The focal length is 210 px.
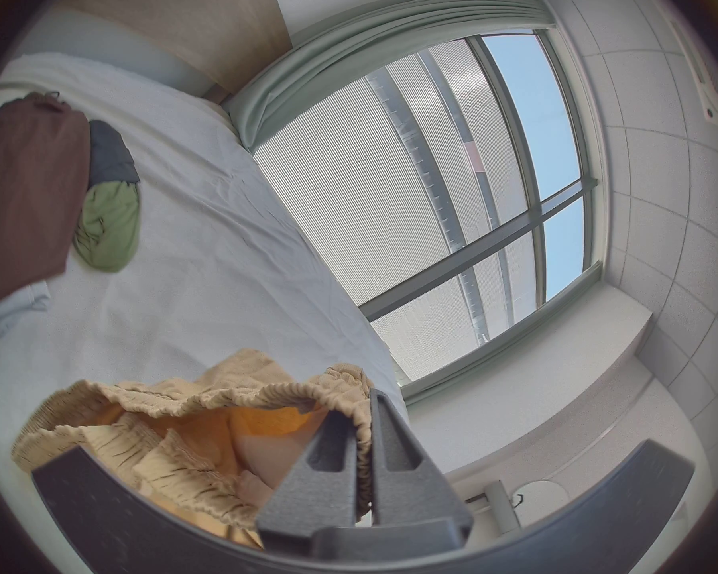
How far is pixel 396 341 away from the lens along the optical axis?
65.30 inches

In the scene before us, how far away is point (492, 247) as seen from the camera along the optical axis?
4.359 feet

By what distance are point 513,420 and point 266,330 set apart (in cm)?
200.2

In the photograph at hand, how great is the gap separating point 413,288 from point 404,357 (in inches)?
27.27

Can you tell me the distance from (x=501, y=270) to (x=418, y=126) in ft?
4.147

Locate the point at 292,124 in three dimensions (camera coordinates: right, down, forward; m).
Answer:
(-0.360, -0.870, 0.899)

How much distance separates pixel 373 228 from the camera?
51.01 inches

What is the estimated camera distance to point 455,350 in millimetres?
1834

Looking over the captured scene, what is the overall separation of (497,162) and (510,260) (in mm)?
788

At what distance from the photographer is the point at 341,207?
1.191 m

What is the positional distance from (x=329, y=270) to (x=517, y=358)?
1.914m

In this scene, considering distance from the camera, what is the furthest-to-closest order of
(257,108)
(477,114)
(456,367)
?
(456,367), (477,114), (257,108)

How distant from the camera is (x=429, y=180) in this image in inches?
46.40

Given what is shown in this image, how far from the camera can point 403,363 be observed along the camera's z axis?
1.803 m

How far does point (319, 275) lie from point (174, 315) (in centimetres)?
76.7

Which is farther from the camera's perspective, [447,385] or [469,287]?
[447,385]

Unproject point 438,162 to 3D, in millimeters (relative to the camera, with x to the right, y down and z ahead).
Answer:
(498, -781, 1122)

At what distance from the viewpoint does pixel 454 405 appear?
164.4cm

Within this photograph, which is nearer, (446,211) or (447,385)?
(446,211)

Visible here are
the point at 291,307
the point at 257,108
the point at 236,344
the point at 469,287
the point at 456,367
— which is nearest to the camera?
the point at 236,344

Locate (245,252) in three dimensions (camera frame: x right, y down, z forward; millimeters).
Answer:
(-304, -91, 507)

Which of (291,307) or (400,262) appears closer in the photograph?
(291,307)

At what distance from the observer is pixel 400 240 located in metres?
1.366
